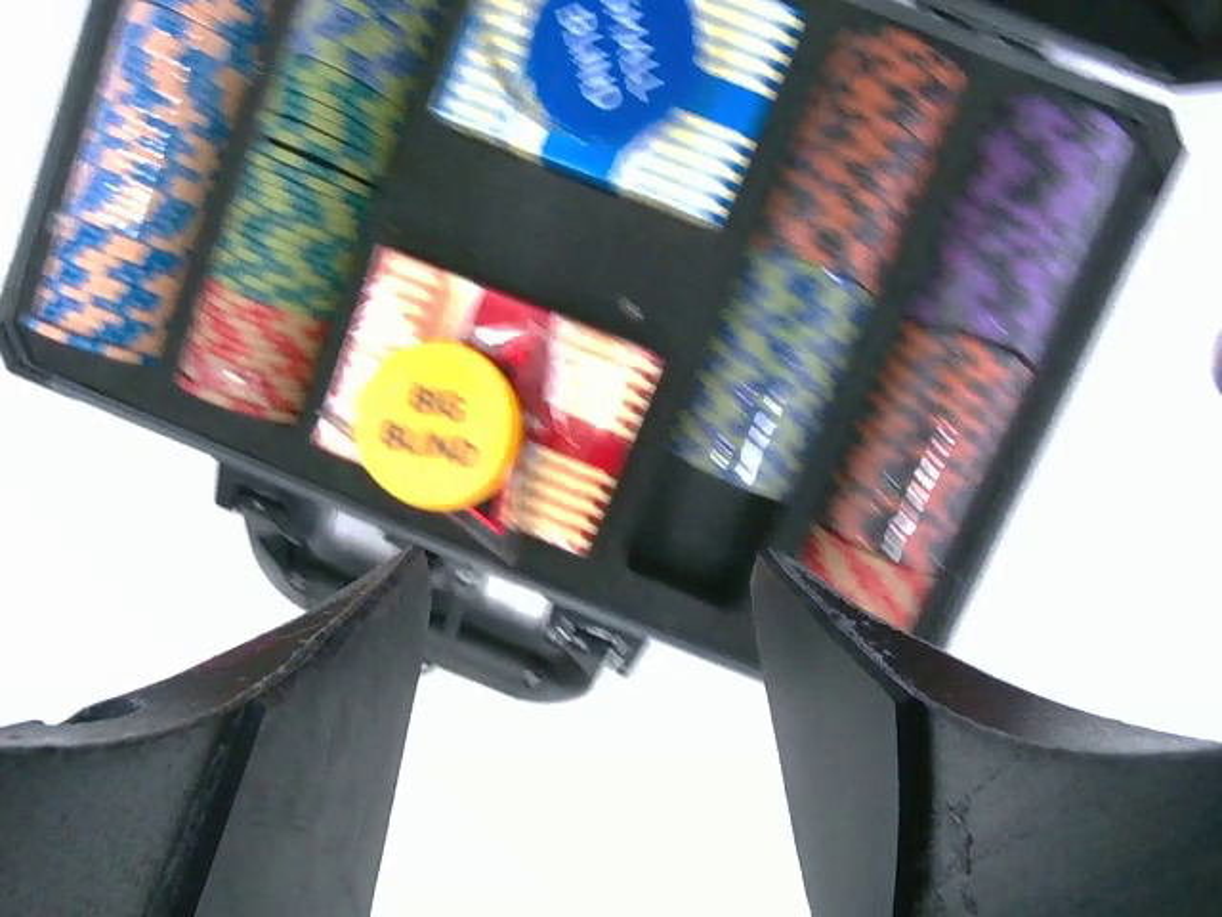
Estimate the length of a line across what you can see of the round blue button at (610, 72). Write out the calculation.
Actual span: about 4.6 cm
Edge pixels: (527, 72), (695, 72)
Span in pixels = 695 - 527 = 168 px
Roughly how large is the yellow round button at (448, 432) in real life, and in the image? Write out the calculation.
Actual span: about 4.8 cm
Edge pixels: (372, 378), (507, 474)
Span in pixels = sqrt((507 - 372)^2 + (474 - 378)^2) = 166 px
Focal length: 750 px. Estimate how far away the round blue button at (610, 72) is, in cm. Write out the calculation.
Depth = focal length * actual span / span in pixels = 750 * 4.6 / 168 = 20.5 cm
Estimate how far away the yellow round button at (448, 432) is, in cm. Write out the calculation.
Depth = focal length * actual span / span in pixels = 750 * 4.8 / 166 = 21.7 cm
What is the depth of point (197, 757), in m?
0.062
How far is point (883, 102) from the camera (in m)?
0.206
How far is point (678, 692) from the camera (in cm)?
29.6
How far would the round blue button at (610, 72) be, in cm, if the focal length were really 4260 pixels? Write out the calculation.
Depth = focal length * actual span / span in pixels = 4260 * 4.6 / 168 = 116.6 cm
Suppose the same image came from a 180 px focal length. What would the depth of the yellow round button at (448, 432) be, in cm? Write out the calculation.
Depth = focal length * actual span / span in pixels = 180 * 4.8 / 166 = 5.2 cm
